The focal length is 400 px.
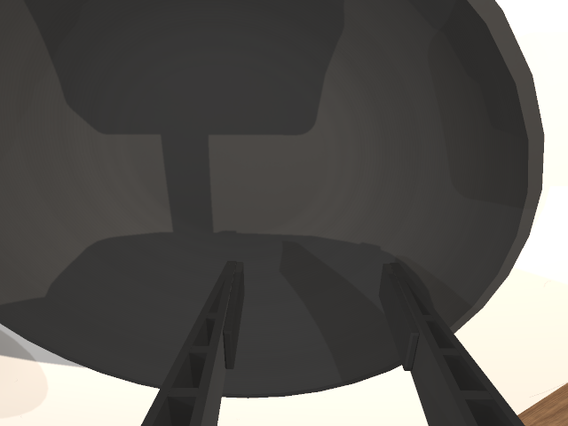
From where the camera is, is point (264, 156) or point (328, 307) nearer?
point (264, 156)

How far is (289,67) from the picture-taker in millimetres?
117

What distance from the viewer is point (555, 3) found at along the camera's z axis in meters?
0.108

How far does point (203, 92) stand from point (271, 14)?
32mm

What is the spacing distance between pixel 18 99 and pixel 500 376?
25.7cm

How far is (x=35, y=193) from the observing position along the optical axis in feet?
0.436

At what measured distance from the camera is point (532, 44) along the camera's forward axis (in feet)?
0.377

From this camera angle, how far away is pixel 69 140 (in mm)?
130

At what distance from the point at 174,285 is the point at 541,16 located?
152 millimetres

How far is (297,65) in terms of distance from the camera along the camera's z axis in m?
0.116

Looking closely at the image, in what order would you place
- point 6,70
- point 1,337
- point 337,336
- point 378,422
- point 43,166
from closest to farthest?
point 6,70 → point 43,166 → point 337,336 → point 1,337 → point 378,422

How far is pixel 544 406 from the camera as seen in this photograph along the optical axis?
1.747 m

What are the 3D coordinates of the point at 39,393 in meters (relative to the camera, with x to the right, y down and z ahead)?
(-0.157, 0.116, 0.260)

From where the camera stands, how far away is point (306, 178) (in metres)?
0.142

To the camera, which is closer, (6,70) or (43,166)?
(6,70)

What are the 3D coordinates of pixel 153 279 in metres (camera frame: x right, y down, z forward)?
(-0.052, 0.026, 0.162)

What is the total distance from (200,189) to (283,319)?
0.204 ft
